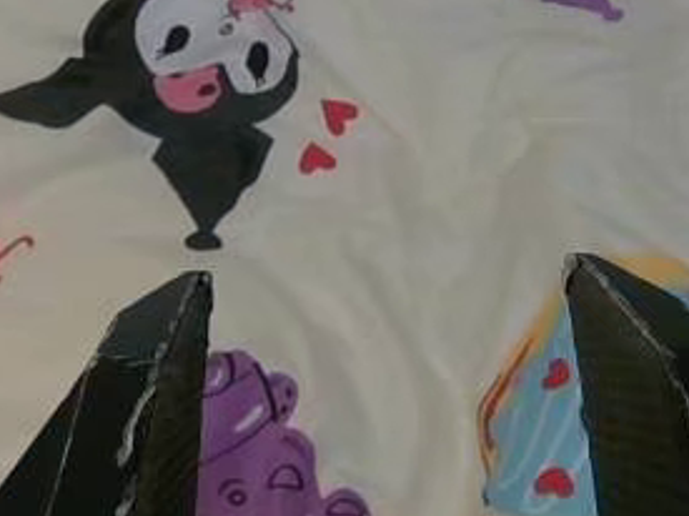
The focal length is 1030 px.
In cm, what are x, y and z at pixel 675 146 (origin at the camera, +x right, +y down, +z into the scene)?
(16.0, -5.5, 50.2)

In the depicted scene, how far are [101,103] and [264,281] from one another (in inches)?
6.56

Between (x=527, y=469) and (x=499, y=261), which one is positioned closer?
(x=527, y=469)

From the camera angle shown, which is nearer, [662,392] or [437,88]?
[662,392]

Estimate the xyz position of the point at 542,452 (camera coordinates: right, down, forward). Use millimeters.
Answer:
(75, 72, 405)

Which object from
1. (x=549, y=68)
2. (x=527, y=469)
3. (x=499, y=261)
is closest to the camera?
(x=527, y=469)

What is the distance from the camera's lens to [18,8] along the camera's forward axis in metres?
0.63

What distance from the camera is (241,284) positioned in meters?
0.49

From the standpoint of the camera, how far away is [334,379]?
0.45m

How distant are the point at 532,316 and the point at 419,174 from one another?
11.4cm

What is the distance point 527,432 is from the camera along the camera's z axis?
415 mm

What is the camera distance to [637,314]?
3.89 inches

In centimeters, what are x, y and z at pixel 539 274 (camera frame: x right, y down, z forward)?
(8.8, 0.6, 47.0)

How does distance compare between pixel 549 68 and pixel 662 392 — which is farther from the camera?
pixel 549 68

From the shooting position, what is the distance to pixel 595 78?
546 mm

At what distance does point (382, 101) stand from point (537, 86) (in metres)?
0.09

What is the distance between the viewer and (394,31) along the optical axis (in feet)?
1.97

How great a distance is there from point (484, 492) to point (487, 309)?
0.293 feet

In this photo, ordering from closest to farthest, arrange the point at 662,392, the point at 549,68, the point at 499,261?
the point at 662,392
the point at 499,261
the point at 549,68

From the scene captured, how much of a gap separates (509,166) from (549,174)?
22 mm

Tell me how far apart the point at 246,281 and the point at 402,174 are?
103 millimetres

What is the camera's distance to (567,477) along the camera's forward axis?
394 mm

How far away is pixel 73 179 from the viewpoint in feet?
1.79
